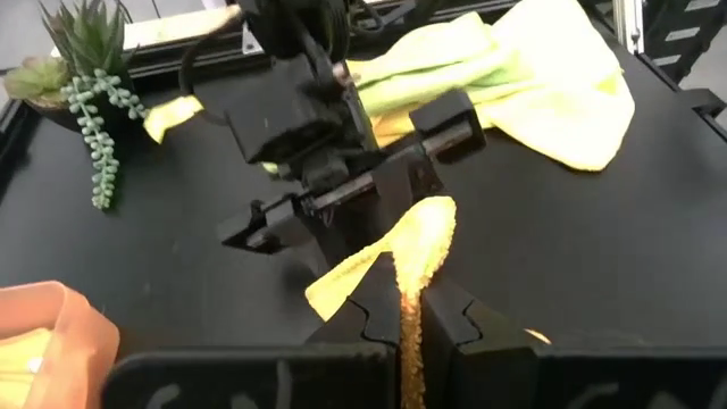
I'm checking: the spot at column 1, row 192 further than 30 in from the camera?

No

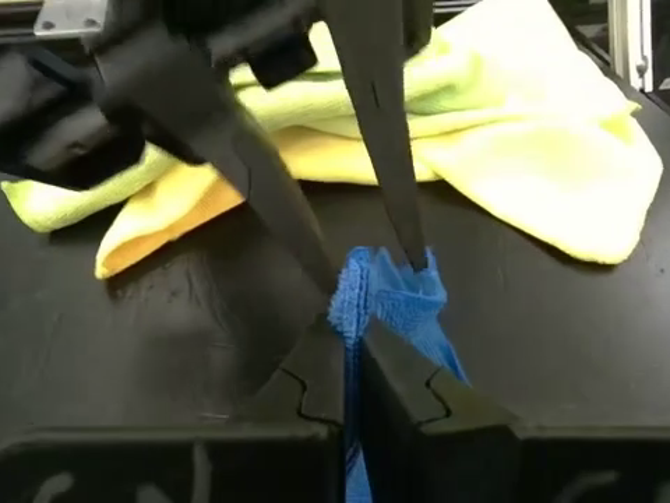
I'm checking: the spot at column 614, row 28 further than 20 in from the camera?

No

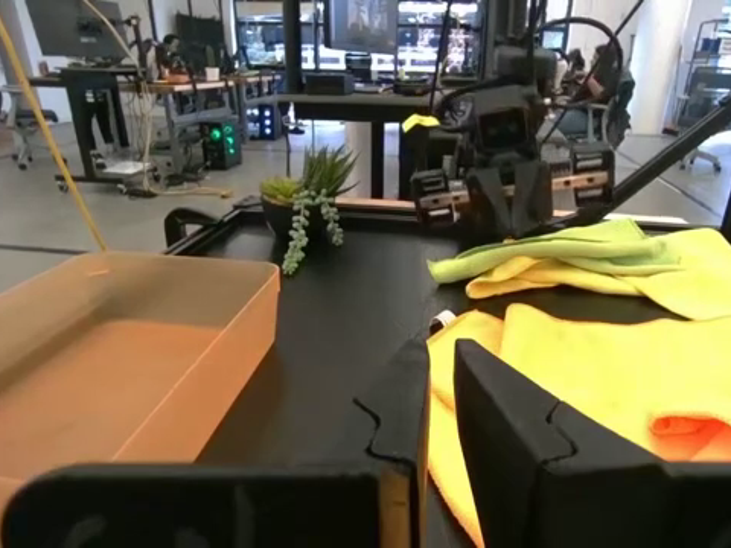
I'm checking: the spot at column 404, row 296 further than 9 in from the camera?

Yes

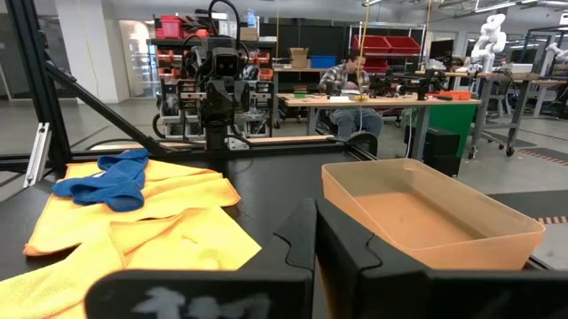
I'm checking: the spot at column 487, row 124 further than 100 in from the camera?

Yes

